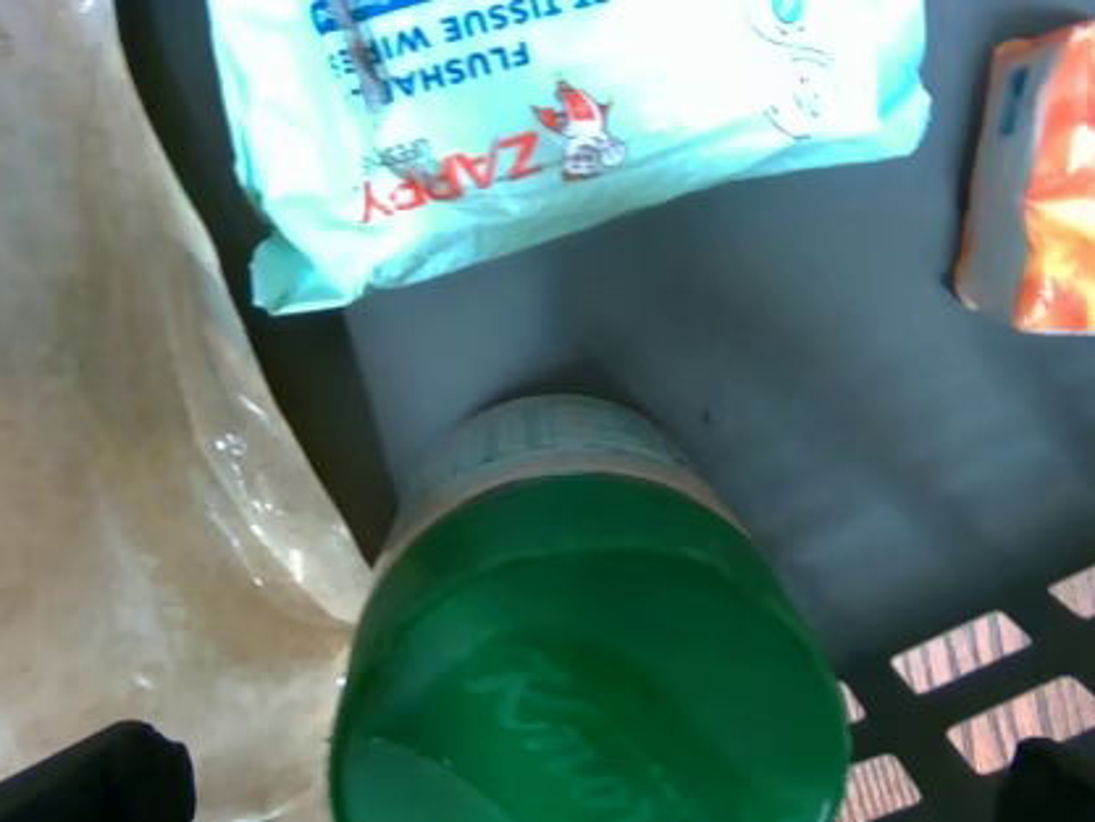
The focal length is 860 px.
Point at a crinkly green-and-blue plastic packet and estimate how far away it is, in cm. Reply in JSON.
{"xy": [458, 127], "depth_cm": 13.8}
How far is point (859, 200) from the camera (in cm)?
17.1
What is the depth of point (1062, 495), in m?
0.19
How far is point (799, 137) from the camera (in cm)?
14.9
